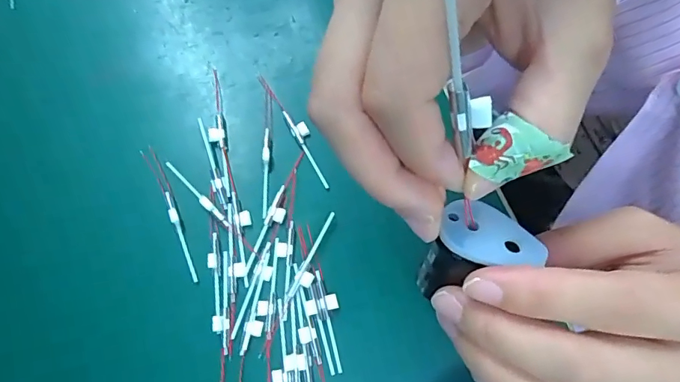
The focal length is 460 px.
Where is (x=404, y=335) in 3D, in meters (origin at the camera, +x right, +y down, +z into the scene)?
(0.038, 0.087, 0.273)

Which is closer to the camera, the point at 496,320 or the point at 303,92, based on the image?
the point at 496,320

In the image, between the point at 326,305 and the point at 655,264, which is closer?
the point at 655,264

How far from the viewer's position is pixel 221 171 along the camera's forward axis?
0.296 metres

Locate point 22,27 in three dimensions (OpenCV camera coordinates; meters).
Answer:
(-0.224, -0.115, 0.322)

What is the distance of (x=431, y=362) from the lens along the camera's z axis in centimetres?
27.0

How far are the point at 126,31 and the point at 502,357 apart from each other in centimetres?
31.5

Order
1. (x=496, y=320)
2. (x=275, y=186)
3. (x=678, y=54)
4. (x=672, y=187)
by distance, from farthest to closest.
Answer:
1. (x=275, y=186)
2. (x=672, y=187)
3. (x=678, y=54)
4. (x=496, y=320)

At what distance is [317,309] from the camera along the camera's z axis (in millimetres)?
273

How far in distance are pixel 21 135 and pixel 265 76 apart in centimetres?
17.0

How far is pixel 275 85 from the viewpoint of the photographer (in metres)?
0.311

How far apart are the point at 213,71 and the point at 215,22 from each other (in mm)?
39

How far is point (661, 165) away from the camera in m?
0.231

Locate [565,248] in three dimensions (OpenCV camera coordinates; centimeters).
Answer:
(8.1, 2.1, 16.4)

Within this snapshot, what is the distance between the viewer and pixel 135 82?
0.314 metres

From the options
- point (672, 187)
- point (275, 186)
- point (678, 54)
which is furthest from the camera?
point (275, 186)

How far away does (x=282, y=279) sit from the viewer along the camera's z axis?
278mm

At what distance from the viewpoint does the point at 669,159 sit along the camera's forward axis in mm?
227

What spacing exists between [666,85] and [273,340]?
239 mm

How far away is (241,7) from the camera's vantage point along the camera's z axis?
0.330 meters

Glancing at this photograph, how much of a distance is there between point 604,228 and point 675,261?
0.93 inches

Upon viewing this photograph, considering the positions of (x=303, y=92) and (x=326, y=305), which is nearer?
(x=326, y=305)

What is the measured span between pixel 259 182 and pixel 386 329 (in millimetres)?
122
